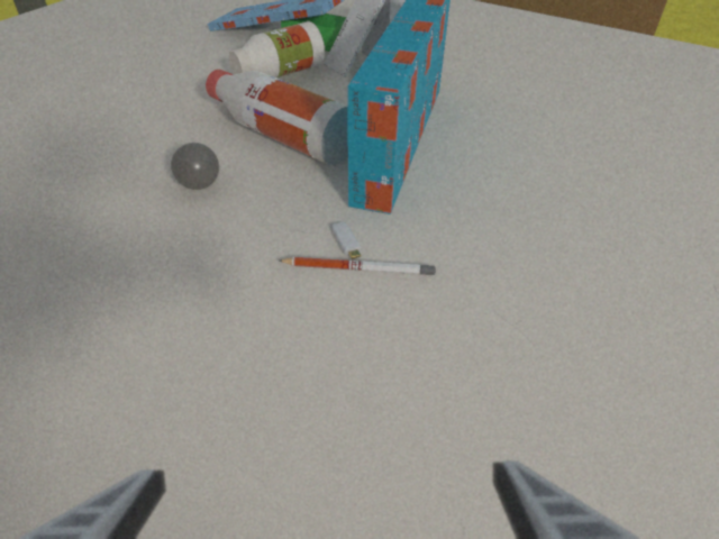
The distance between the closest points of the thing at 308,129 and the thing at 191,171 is 60 mm.
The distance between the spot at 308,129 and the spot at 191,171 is 105 mm.
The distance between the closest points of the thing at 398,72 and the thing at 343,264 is 63 mm.
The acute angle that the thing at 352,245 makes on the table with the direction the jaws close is 69 degrees.
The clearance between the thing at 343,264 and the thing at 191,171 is 108 mm.
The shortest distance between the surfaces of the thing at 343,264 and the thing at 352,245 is 5 mm.
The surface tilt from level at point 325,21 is 2 degrees.
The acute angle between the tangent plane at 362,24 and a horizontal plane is 55 degrees.
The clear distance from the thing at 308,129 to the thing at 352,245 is 78 mm.
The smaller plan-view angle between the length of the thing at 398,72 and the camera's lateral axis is 74 degrees.
